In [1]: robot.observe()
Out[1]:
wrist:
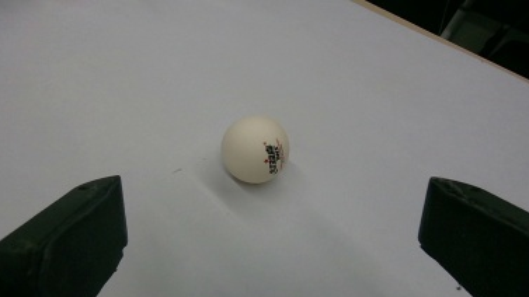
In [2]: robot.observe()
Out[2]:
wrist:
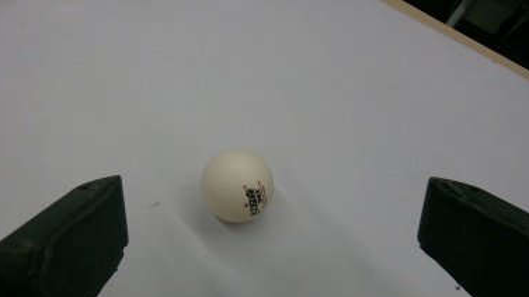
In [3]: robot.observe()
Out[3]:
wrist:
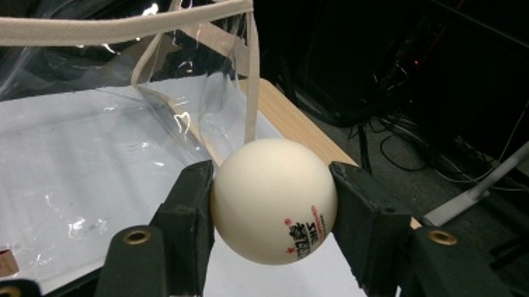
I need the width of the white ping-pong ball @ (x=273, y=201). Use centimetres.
About 3.7 cm across.
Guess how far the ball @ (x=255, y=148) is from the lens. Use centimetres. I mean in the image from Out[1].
The camera is 16.2 cm from the ball @ (x=255, y=148).
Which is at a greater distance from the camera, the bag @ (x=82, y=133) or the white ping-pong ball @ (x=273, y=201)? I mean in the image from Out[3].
That's the bag.
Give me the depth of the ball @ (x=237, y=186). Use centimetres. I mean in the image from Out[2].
The depth is 15.0 cm.
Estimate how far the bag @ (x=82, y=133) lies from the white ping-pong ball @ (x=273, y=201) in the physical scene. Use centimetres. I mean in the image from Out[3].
It's about 36.5 cm.
